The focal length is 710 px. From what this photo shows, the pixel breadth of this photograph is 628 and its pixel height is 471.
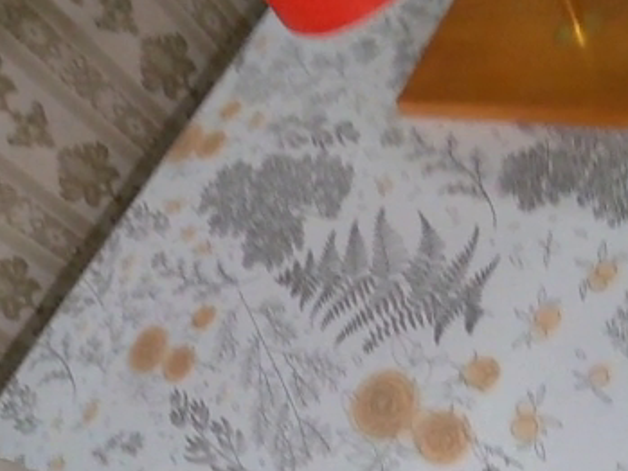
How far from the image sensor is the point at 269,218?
1.766 ft

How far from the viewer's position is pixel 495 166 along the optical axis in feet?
1.469

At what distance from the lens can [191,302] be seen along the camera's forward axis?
0.534 metres

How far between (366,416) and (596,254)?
150mm

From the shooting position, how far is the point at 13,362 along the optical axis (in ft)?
2.275

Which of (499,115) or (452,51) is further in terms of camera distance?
(452,51)

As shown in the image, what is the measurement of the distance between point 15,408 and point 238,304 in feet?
0.797

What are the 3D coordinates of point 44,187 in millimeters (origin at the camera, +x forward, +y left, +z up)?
(680, 266, 47)

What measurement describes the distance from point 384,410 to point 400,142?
0.199m

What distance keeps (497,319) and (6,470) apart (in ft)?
1.045

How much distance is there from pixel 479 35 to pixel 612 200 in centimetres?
16.4

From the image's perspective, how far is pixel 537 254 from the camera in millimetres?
397

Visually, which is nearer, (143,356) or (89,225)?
(143,356)

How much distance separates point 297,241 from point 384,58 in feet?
0.557

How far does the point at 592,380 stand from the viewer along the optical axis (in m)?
0.341

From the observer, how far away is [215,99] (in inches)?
26.81

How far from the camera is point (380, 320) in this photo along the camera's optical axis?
429 millimetres

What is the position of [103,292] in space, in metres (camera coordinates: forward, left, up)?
(0.607, 0.186, -0.050)

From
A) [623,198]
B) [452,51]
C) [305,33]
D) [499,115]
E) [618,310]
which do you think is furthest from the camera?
[452,51]

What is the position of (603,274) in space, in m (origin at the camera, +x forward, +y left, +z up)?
(0.369, -0.147, -0.020)

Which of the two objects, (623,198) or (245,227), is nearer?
(623,198)

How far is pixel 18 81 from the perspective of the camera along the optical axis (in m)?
0.643

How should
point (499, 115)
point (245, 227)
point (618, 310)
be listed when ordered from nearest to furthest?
1. point (618, 310)
2. point (499, 115)
3. point (245, 227)
